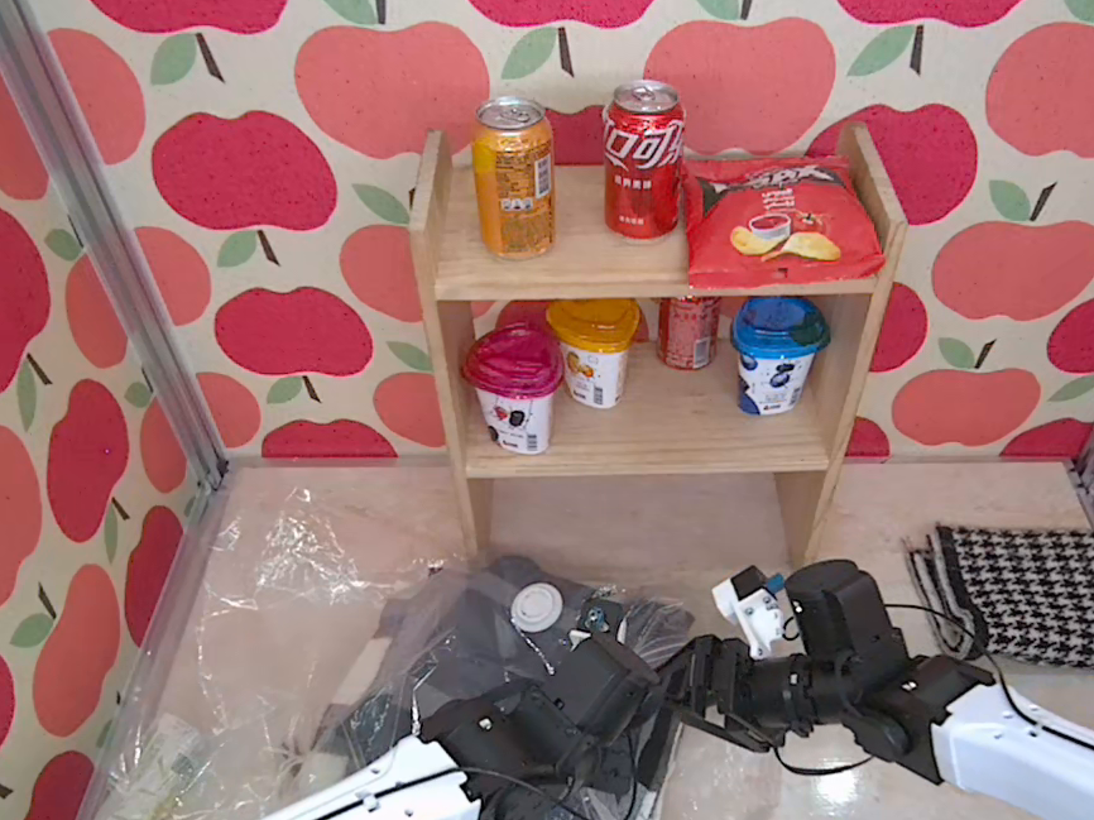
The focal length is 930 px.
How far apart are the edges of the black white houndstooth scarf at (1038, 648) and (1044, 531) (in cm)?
16.0
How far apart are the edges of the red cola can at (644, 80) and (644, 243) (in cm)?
12.6
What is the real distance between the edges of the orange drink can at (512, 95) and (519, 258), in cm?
12.3
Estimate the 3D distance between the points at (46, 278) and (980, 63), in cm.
94.6
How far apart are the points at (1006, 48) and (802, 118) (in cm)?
19.6
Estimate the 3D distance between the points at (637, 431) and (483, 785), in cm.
51.5
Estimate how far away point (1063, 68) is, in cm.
89.1
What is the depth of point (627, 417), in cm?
99.4
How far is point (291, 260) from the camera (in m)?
1.041
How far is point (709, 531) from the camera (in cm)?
116.2
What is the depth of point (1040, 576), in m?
1.062
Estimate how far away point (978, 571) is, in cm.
106.4
